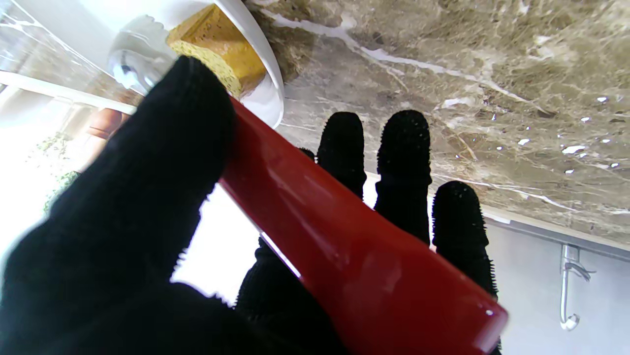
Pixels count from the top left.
How far is the point at (410,92) from me, looking through this camera in centimetres? 22.0 centimeters
quick q: the point at (205,37) under 8 centimeters from the cam? No
How far from the point at (200,141) is the point at (525,239) in centimetres? 51.2 centimeters
What distance is the point at (525,239) from the camera at in centimetres? 42.0 centimeters
In terms of depth, which comes first from the camera: the point at (246,232) or the point at (200,141)? The point at (200,141)
How far from the point at (407,19) is the point at (406,36) in centimetres? 1.2 centimeters
